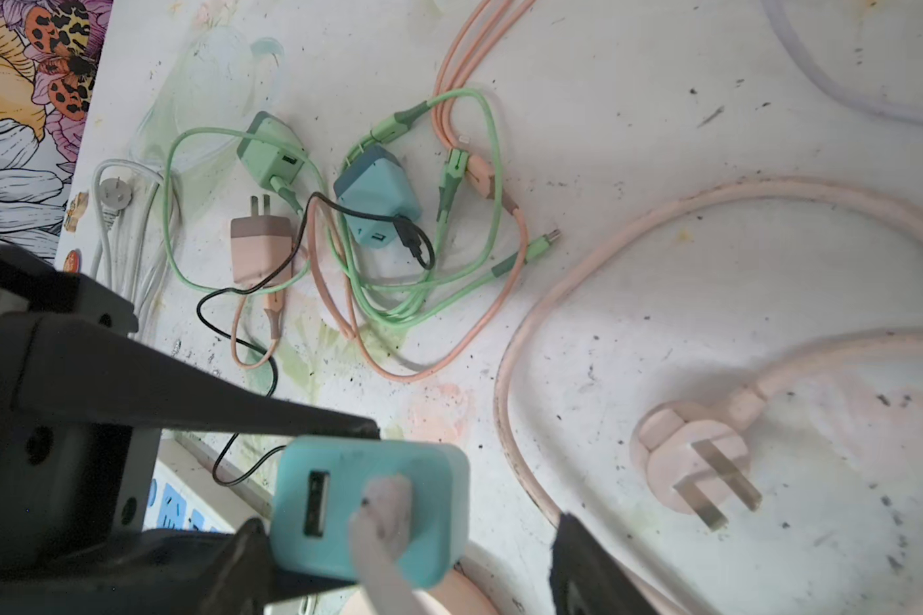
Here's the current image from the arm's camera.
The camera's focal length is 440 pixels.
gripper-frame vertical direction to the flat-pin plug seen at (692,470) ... down
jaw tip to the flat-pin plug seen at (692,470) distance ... 119 mm
